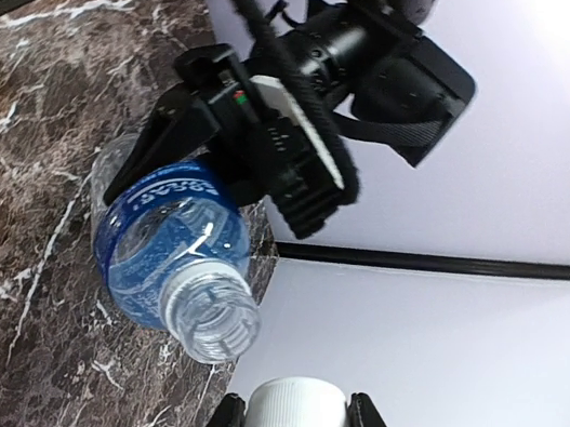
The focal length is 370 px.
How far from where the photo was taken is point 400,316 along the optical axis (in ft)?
2.522

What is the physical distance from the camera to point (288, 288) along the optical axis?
885mm

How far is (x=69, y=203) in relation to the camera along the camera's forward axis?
0.331 m

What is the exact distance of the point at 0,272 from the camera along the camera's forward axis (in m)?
0.255

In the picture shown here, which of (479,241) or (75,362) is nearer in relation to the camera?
(75,362)

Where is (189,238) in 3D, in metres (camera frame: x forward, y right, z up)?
(0.125, -0.033, -0.008)

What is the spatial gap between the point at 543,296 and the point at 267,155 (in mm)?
870

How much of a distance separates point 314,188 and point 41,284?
305 millimetres

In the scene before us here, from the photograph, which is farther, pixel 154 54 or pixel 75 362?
pixel 154 54

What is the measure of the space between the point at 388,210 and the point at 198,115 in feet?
2.187

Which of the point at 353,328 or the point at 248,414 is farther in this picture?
the point at 353,328

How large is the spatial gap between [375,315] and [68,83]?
2.374ft

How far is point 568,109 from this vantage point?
494mm

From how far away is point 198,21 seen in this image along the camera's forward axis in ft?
1.670

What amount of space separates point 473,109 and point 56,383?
28.04 inches

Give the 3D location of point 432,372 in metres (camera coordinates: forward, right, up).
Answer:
(0.657, 0.294, -0.318)

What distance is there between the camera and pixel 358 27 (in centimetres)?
22.0

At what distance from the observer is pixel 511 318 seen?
27.49 inches

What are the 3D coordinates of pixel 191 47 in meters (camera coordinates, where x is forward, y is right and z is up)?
(0.504, -0.139, 0.248)

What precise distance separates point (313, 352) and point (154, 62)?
2.042 ft

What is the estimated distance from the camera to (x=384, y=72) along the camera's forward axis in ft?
0.682

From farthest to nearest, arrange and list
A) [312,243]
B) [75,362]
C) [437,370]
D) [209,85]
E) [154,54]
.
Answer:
[312,243] > [437,370] > [154,54] > [75,362] > [209,85]

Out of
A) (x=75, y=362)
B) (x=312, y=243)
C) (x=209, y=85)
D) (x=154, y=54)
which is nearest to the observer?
(x=209, y=85)
